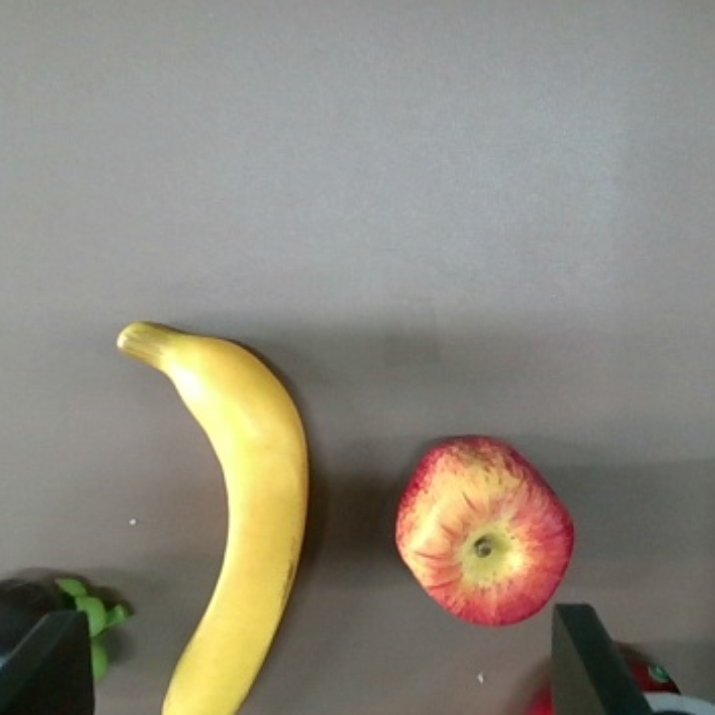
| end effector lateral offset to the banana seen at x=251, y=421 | Left 42 mm |
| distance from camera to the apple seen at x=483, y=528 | 301 mm |
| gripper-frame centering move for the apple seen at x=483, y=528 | Right 52 mm / down 26 mm |
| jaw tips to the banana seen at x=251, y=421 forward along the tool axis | 164 mm |
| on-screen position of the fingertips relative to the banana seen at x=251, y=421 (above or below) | Below |
